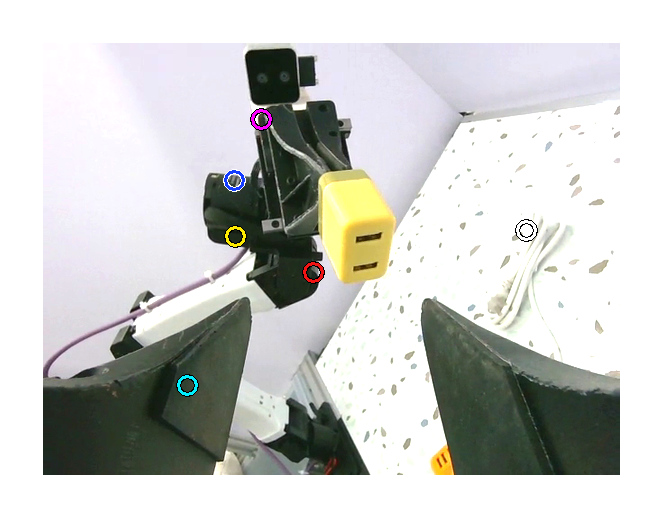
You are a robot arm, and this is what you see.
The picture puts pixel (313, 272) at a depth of 387 mm.
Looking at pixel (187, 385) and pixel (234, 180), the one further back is pixel (234, 180).
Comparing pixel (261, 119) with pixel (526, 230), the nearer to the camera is pixel (261, 119).
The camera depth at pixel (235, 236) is 354 mm.
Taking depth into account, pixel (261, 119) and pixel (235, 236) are 126 mm apart.
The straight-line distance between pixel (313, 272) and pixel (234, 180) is 125 mm.
